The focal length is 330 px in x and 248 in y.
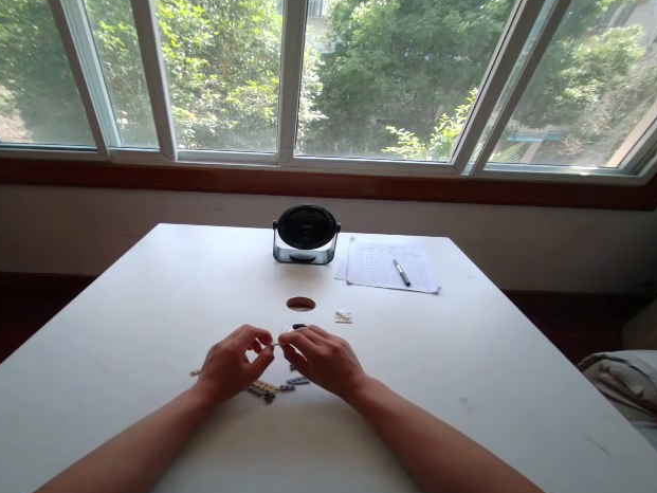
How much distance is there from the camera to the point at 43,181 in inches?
54.78

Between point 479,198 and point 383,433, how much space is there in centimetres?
173.0

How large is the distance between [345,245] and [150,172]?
3.274 feet

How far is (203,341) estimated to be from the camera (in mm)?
526

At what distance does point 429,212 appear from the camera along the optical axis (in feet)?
6.31

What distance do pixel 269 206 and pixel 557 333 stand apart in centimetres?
241.7

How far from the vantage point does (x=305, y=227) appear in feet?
2.58

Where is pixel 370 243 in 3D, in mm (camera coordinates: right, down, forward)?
(115, -9, 990)

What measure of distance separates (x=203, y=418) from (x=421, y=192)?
1577mm

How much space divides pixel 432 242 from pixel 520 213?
1.21 m

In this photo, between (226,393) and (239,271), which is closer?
(226,393)

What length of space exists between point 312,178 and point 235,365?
124.5cm

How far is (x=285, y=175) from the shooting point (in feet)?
4.75

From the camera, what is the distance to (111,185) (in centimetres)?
144.1

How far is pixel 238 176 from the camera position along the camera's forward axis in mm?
1443

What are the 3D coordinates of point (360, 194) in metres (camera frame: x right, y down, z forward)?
(0.140, -0.323, 1.668)

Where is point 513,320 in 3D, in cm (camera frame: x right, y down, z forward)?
(35.8, 19.5, 68.5)

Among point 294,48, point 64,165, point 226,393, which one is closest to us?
point 226,393

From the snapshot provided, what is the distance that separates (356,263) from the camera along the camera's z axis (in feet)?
2.83

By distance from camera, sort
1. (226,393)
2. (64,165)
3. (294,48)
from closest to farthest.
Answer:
(226,393) → (294,48) → (64,165)

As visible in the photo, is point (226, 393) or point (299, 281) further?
point (299, 281)

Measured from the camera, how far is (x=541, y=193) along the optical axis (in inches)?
71.41

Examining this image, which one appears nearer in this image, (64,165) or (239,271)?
(239,271)
